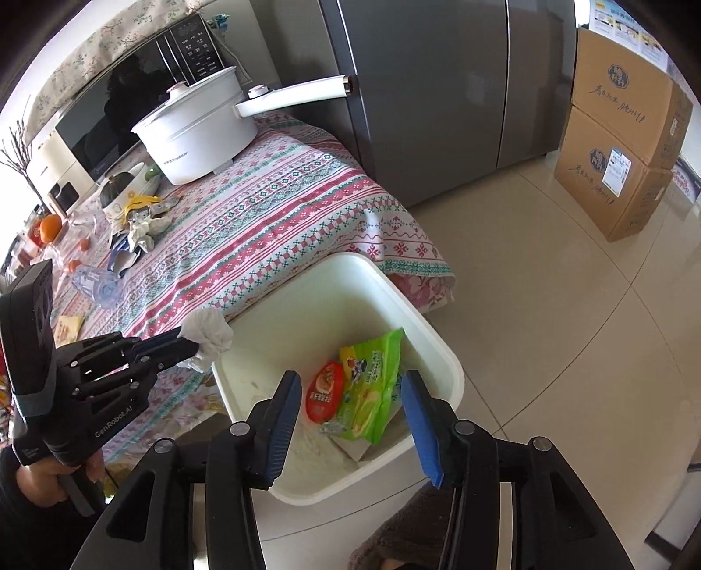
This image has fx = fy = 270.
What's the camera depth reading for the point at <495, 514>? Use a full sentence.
Relative to the camera, the point at <495, 514> sits at a depth of 0.041m.
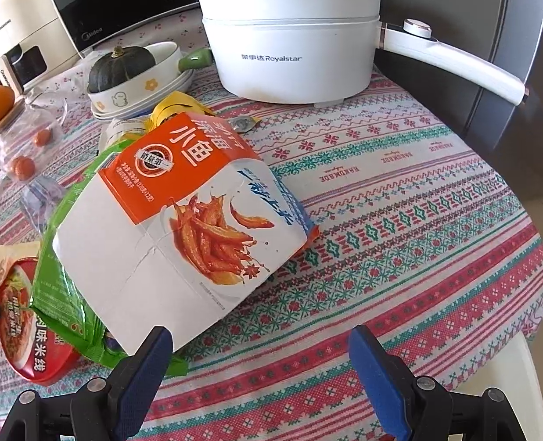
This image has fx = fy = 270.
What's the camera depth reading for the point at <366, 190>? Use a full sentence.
Relative to the camera, the point at <366, 190> sits at a depth of 0.232m.
